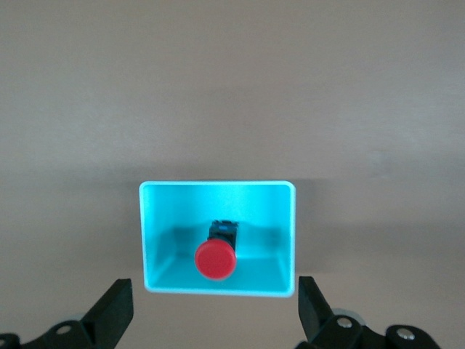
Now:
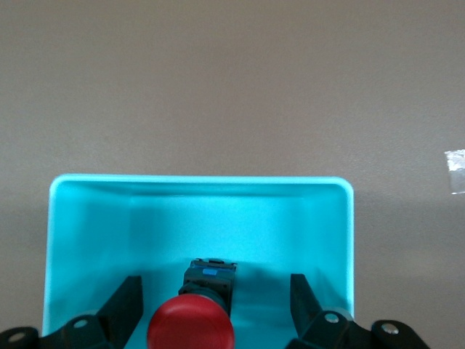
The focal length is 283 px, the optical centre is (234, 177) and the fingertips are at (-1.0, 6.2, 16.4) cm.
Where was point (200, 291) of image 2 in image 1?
[218, 237]
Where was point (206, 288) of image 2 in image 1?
[221, 236]
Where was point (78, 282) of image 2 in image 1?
[154, 236]
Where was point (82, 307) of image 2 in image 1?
[157, 248]
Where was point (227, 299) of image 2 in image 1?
[232, 242]
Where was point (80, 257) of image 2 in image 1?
[155, 222]
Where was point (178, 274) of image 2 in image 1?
[205, 229]
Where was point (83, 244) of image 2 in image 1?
[155, 216]
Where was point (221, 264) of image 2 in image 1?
[229, 223]
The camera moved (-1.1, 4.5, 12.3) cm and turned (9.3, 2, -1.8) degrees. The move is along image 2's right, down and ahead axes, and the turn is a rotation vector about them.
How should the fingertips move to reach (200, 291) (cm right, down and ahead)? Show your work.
Same point in image 1: (218, 237)
Lens distortion: small
Corrected for the turn = (218, 237) rotated by (-9.3, -2, 1.8) degrees = (204, 287)
Parallax in x = 204 - 200 = 4 px, too small to triangulate
Depth by eye: about 14.1 cm
Right of the camera = (x - centre x) * depth / focal length = (200 - 234) * 14.1 / 283 = -1.7 cm
Down from the camera = (y - centre y) * depth / focal length = (291 - 177) * 14.1 / 283 = 5.7 cm
From the fingertips = (right, down, depth) - fingertips = (-1.7, 5.7, 14.1) - (-1.0, 6.2, 16.4) = (-0.7, -0.5, -2.3) cm
Between the fingers? yes
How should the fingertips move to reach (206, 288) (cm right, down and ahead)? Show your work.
Same point in image 1: (221, 236)
Lens distortion: small
Corrected for the turn = (221, 236) rotated by (-9.3, -2, 1.8) degrees = (207, 286)
Parallax in y = 286 - 288 = -2 px, too small to triangulate
Depth by eye: about 14.9 cm
Right of the camera = (x - centre x) * depth / focal length = (206 - 234) * 14.9 / 283 = -1.5 cm
Down from the camera = (y - centre y) * depth / focal length = (288 - 177) * 14.9 / 283 = 5.8 cm
From the fingertips = (right, down, depth) - fingertips = (-1.5, 5.8, 14.9) - (-1.0, 6.2, 16.4) = (-0.5, -0.4, -1.5) cm
Between the fingers? yes
